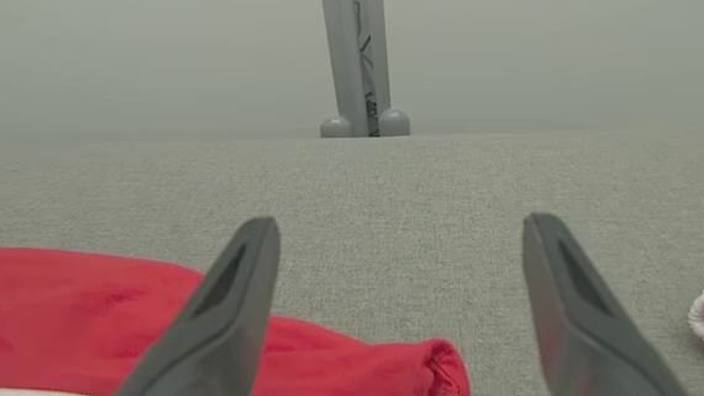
Farther one, the surface at (599, 345) or the surface at (87, 113)? -> the surface at (87, 113)
Estimate the distance from the camera to the surface at (450, 30). (Unit: mm) A rough figure will do. -> roughly 695 mm
What's the distance from my viewpoint to the surface at (79, 222), in mm? A rough figure will do. -> roughly 381 mm
Camera distance of the surface at (113, 247), in mm? A rough figure will do. -> roughly 354 mm
How far back from the lens is the surface at (627, 27), in mm? A rough figure will do. -> roughly 665 mm
Estimate the distance from the camera to the surface at (103, 10). (Unit: mm) A rough figure will do. -> roughly 720 mm
